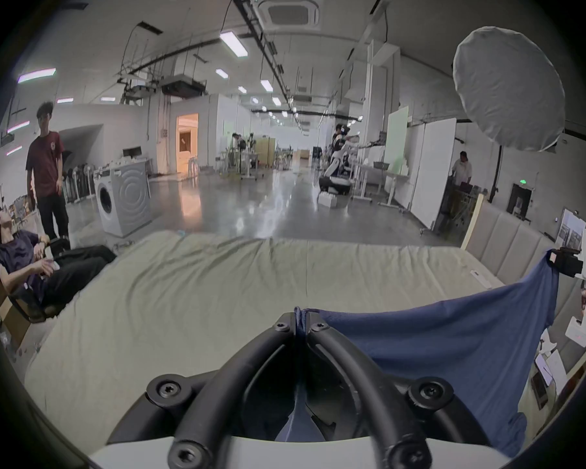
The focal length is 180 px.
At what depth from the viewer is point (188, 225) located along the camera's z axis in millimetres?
2186

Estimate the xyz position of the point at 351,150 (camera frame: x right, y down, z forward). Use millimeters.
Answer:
(1297, -1884, 3751)

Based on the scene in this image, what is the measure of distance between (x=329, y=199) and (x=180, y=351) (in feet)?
9.707

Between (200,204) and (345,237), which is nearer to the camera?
(345,237)

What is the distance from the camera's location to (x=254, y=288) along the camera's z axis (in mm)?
587

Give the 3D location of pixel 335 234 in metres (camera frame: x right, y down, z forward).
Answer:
(0.499, -0.002, 2.144)

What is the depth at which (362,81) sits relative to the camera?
477.4 centimetres

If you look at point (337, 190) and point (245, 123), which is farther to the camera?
point (245, 123)

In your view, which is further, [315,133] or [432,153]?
[315,133]

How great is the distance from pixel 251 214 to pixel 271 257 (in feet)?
6.413

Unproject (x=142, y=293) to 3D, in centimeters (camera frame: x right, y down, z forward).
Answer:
(-52.3, 20.2, 48.3)

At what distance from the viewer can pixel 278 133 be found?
654.4 centimetres

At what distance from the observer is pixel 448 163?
1.842 metres

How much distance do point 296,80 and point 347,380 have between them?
8.444 metres

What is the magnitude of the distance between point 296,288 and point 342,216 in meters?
2.303

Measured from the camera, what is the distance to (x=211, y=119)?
5455 millimetres

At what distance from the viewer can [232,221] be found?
7.752 ft

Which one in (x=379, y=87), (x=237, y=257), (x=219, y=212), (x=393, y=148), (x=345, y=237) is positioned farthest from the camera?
(x=379, y=87)

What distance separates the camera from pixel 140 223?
1.869 meters

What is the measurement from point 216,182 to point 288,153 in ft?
10.441

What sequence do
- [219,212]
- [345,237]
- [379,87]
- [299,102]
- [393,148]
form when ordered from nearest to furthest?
1. [345,237]
2. [219,212]
3. [393,148]
4. [379,87]
5. [299,102]

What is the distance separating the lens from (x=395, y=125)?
326.4 centimetres

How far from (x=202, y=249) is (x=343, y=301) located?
62.5 centimetres
